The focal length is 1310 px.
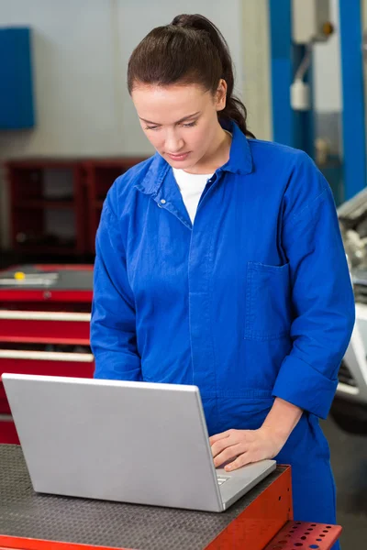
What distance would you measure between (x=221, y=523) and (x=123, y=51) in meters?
11.6

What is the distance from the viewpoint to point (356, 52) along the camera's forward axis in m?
7.37

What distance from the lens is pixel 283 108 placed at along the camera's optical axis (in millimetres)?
7357

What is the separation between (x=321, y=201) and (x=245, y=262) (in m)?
0.17

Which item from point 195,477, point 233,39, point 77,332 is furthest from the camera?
point 233,39

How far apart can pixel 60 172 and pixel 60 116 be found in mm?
618

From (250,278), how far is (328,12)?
5210mm

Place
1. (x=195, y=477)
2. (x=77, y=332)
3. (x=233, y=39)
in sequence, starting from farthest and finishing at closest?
1. (x=233, y=39)
2. (x=77, y=332)
3. (x=195, y=477)

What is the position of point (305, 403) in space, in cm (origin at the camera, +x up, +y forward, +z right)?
(-23, 230, 21)

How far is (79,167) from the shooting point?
12963 millimetres

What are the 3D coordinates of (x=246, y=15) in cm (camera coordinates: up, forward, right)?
(153, 767, 37)

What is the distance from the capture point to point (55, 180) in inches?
554

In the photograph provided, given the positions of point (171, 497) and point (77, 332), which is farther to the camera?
point (77, 332)

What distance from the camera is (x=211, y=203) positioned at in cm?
236

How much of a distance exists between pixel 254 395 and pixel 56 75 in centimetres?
1172

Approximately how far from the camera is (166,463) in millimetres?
1824

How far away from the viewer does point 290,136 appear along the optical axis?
7418mm

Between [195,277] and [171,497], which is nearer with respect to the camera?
[171,497]

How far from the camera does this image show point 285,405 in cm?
231

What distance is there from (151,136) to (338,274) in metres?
0.41

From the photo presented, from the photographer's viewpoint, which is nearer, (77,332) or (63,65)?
(77,332)

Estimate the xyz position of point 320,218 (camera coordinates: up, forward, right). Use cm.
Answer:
(10, 230, 24)

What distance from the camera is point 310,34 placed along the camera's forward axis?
711 cm
